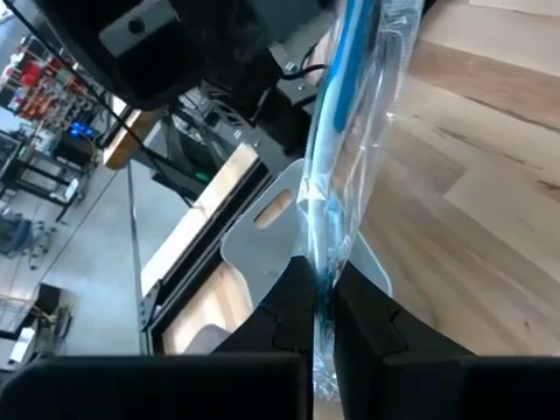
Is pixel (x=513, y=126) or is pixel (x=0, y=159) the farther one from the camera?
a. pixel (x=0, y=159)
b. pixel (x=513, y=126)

a

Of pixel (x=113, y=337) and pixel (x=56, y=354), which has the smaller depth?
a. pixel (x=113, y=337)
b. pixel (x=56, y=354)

a

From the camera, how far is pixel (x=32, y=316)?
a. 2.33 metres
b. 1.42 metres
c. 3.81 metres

c

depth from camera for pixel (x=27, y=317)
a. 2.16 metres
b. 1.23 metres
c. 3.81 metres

c

